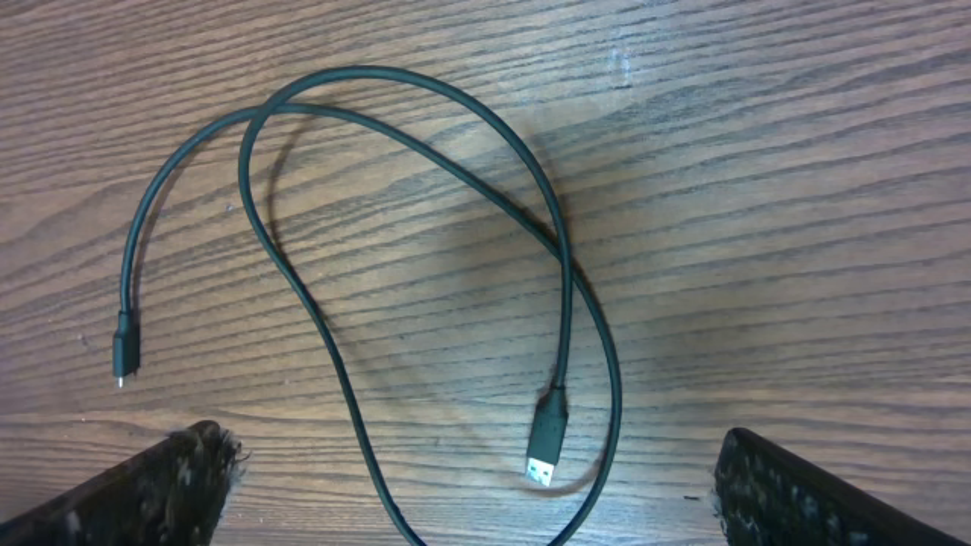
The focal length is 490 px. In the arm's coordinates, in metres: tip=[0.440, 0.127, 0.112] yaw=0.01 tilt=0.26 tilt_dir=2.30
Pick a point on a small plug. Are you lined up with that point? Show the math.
Small plug: pixel (551, 416)
Spot straight below the gripper: (530, 290)
Offset right in the image ≈ 0.010 m
Offset up in the image ≈ -0.055 m
Image right, in the arm's axes = (cos(yaw), sin(yaw)) = (cos(0.01), sin(0.01)) = (1.000, 0.010)
Image up, in the arm's axes = (-sin(yaw), cos(yaw)) = (-0.010, 1.000)
Move = offset right * image right + offset up * image up = 0.010 * (1.000, 0.010) + (-0.055) * (-0.010, 1.000) = (0.011, -0.055) m
Goal = tip + move = (0.440, 0.127) + (0.011, -0.055) = (0.451, 0.072) m
Distance to move = sqrt(0.011^2 + (-0.055)^2) = 0.056 m
Lined up (within 0.02 m)? 0.056 >= 0.02, so no
